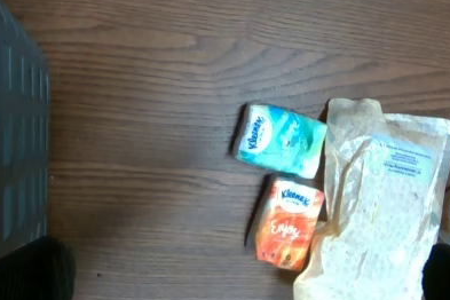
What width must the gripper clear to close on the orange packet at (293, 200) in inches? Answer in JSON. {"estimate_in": 2.1}
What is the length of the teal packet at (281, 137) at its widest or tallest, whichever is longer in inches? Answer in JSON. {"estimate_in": 3.0}
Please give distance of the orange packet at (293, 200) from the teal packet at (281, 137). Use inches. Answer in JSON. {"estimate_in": 2.3}
